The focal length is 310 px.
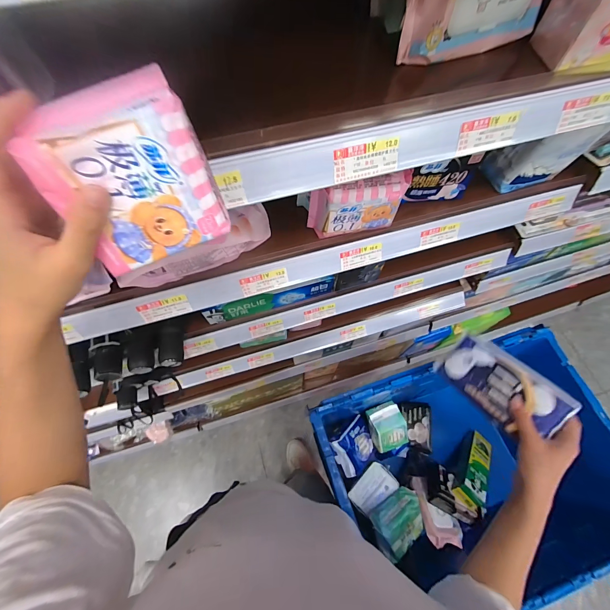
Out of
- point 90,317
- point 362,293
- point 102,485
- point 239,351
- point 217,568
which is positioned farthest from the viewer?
point 102,485

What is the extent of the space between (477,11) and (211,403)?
107.5 cm

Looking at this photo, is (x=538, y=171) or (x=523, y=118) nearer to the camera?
(x=523, y=118)

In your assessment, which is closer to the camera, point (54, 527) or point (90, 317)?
point (54, 527)

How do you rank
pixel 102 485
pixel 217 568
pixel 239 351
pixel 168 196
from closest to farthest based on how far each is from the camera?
pixel 168 196 < pixel 217 568 < pixel 239 351 < pixel 102 485

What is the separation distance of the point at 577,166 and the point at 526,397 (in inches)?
13.95

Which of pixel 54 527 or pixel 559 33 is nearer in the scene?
pixel 54 527

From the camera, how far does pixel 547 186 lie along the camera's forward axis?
474mm

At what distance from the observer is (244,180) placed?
0.263 meters

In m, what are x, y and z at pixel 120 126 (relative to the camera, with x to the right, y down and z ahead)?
(-0.104, -0.100, 0.173)

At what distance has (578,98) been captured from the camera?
0.303m

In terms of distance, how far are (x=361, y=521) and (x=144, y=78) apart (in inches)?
34.40

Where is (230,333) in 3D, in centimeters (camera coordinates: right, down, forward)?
(-17.2, 6.5, 70.9)

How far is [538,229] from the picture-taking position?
613mm

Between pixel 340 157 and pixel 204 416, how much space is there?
1.241 metres

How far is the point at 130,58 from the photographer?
1.104 ft

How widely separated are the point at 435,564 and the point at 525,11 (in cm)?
100.1

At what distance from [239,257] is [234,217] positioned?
0.185 ft

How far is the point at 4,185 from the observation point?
17.6cm

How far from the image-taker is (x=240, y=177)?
0.260 m

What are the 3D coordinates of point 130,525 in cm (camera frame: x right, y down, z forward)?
(-72.3, 91.0, 127.3)

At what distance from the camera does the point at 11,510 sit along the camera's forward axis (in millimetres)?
270

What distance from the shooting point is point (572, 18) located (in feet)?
0.916
